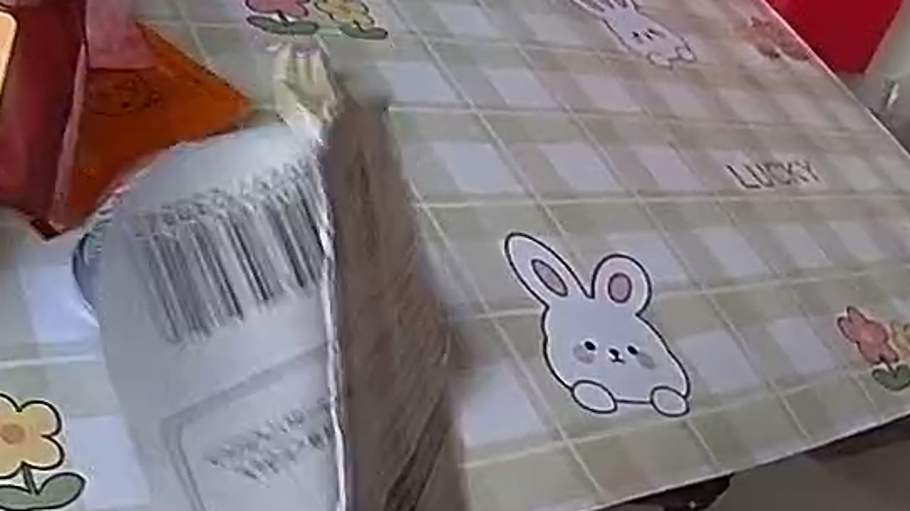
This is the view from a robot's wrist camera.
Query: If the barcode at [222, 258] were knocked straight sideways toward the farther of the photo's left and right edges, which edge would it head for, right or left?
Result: right
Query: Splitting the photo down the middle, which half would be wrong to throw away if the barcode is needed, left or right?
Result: left
